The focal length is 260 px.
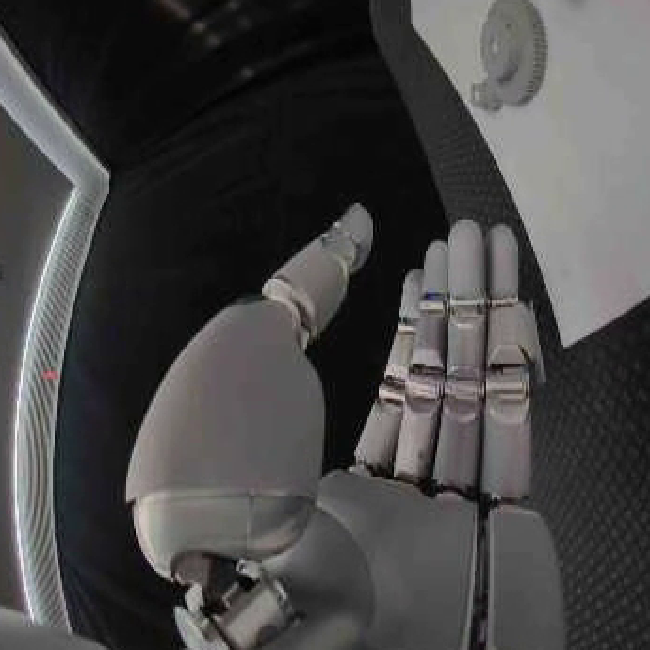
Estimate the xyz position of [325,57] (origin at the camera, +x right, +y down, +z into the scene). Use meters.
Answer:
(-0.017, -1.069, 1.009)

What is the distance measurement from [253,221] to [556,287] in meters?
0.900

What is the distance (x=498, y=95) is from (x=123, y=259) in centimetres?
143.9

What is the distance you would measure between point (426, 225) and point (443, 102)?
1.705ft

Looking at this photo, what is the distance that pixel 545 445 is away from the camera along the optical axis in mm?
150

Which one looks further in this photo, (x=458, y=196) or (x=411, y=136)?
(x=411, y=136)

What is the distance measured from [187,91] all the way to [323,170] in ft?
3.053

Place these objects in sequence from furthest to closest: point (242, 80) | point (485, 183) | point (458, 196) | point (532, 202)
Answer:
point (242, 80)
point (458, 196)
point (485, 183)
point (532, 202)

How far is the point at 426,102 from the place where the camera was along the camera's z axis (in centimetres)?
28.9

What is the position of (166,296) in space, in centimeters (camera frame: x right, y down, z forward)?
(-60.8, -8.7, 87.5)

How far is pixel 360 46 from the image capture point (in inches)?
38.08

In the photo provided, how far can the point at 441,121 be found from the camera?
0.259m

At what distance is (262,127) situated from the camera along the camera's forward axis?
3.325ft

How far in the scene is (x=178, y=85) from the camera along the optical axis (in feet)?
3.261

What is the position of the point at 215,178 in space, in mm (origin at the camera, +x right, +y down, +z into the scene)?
(-484, -513, 997)

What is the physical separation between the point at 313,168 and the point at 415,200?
1.254ft

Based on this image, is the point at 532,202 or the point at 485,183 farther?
the point at 485,183

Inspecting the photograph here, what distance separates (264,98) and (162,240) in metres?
0.732

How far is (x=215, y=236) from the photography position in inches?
35.38

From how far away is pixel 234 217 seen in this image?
902 millimetres

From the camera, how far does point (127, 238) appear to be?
3.483 feet

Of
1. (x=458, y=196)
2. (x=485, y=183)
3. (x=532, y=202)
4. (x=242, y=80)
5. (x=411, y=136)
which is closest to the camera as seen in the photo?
(x=532, y=202)
